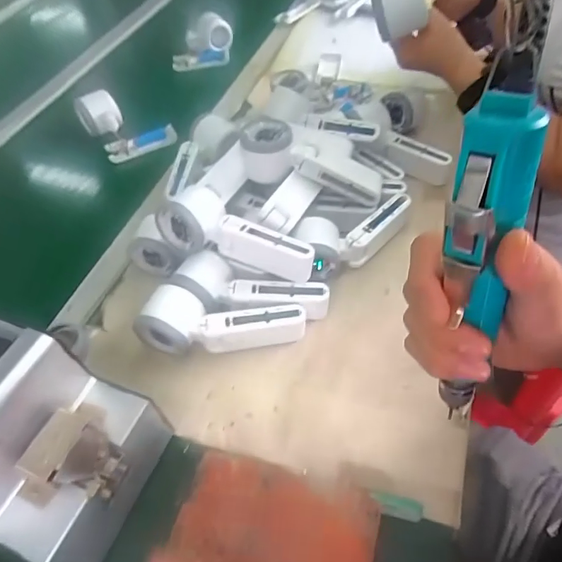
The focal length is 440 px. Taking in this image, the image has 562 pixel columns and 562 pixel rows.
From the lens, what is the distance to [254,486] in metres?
0.338

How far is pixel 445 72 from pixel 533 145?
1.429 feet

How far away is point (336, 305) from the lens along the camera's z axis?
469 mm

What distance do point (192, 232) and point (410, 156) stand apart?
29.8 centimetres

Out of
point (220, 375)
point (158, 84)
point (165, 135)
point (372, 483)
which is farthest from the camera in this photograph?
point (158, 84)

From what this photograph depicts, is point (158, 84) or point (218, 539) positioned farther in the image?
point (158, 84)

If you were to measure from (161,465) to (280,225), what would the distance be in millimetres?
257

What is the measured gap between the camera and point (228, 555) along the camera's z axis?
31.2 centimetres

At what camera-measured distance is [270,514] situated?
0.324 m

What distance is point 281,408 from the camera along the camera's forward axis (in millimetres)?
412

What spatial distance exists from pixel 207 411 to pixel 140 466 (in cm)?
7.4

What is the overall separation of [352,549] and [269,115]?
1.557ft

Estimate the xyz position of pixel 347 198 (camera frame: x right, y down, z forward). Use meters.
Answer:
(0.078, -0.094, 0.514)

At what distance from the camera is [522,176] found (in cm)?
18.1

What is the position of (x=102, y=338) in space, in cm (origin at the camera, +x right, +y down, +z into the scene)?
(-19.0, 6.2, 47.7)

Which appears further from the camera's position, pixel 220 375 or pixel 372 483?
pixel 220 375

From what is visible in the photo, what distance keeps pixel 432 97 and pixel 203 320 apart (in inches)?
21.88

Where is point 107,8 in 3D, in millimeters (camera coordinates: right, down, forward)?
(-569, -895, 1503)

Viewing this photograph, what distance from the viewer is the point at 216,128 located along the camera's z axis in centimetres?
59.6

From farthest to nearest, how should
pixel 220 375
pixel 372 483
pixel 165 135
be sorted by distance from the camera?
pixel 165 135 → pixel 220 375 → pixel 372 483

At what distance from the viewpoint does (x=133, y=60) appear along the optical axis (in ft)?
3.208

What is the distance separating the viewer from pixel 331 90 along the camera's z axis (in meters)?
0.712
